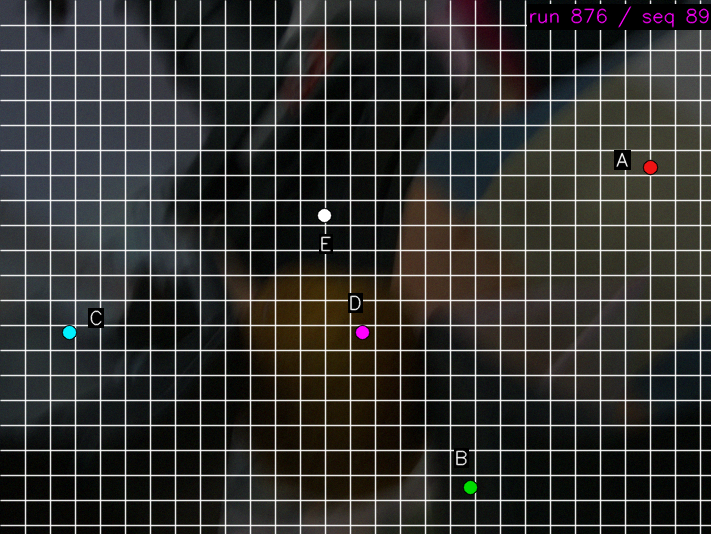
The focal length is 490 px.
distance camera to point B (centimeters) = 9
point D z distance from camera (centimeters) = 12
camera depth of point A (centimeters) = 35
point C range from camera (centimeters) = 73
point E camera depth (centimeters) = 18
